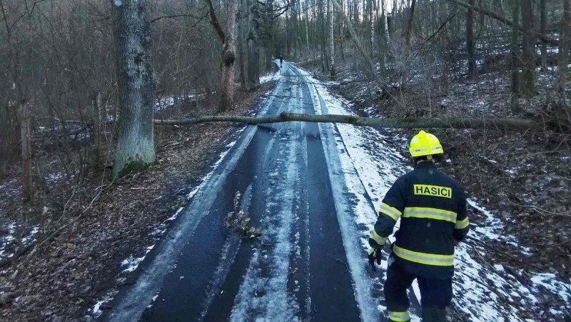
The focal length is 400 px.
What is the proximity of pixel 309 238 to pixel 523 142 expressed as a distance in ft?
18.7

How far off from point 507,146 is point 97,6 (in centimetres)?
1312

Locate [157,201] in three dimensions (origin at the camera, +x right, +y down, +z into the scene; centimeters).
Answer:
(-234, 74, 721)

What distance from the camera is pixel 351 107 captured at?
18.4 metres

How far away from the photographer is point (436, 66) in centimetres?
1402

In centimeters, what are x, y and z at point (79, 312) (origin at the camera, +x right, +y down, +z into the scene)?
(-223, 164, 429)

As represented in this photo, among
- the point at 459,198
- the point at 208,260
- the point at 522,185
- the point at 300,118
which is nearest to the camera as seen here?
the point at 459,198

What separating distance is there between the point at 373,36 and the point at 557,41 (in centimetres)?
2078

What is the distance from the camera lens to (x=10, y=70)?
29.3 ft

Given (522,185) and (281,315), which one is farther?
(522,185)

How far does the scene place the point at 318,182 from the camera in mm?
7879

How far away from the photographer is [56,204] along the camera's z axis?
24.0 ft

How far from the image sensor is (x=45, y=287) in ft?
16.2

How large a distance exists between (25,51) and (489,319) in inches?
419

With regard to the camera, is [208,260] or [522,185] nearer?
[208,260]

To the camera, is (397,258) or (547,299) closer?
(397,258)

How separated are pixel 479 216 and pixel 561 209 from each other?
115cm

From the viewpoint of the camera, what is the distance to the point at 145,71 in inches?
344

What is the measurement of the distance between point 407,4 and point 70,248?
29625 millimetres

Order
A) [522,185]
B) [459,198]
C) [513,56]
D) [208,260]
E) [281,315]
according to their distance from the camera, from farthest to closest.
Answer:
[513,56] > [522,185] > [208,260] > [281,315] > [459,198]

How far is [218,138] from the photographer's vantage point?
12203 mm

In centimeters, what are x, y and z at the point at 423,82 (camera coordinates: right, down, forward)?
(464, -264, 1330)

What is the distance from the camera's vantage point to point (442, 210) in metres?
3.41
